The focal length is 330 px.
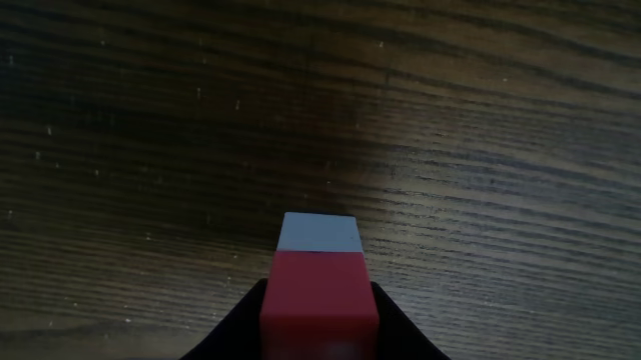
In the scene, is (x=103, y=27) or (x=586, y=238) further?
(x=586, y=238)

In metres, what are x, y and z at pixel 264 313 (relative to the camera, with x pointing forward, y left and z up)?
(0.071, 0.011, -0.029)

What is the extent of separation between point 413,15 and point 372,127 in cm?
3.6

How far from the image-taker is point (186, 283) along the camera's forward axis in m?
0.13

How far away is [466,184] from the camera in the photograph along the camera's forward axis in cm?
11.6

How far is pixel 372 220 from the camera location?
0.393 feet

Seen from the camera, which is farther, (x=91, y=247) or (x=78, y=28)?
(x=91, y=247)

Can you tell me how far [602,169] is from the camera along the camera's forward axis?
0.372ft

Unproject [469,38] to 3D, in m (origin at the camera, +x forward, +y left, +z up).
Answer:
(0.101, -0.049, 0.045)

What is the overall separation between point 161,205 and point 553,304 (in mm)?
159

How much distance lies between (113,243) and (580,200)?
174 mm

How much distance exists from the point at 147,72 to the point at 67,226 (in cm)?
6.7

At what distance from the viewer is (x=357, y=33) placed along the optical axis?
10.1cm

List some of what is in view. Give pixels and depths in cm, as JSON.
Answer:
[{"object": "pale grey cube", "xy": [321, 233], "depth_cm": 10.5}, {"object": "red cube", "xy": [318, 290], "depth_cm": 7.8}]

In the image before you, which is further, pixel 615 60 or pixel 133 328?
pixel 133 328

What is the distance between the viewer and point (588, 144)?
11.1cm

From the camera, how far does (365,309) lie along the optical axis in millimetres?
74

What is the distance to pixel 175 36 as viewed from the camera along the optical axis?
0.331ft
